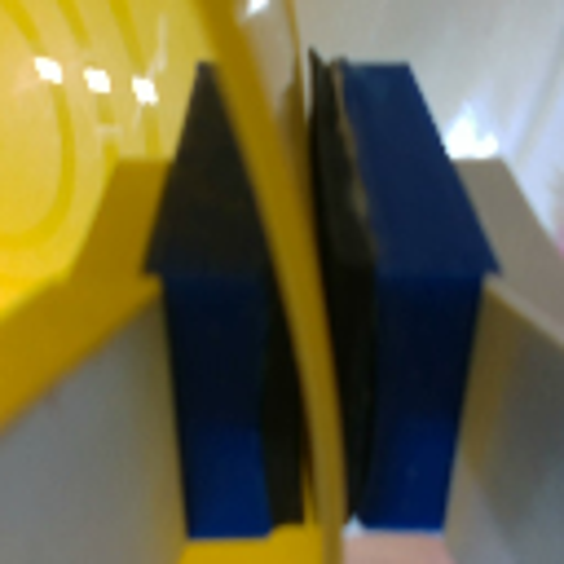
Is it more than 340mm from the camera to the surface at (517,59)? nope
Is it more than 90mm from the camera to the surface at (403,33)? yep
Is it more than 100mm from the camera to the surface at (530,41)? yep
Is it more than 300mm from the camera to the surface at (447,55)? nope
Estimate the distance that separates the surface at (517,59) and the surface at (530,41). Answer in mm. Around 6mm, point to point.
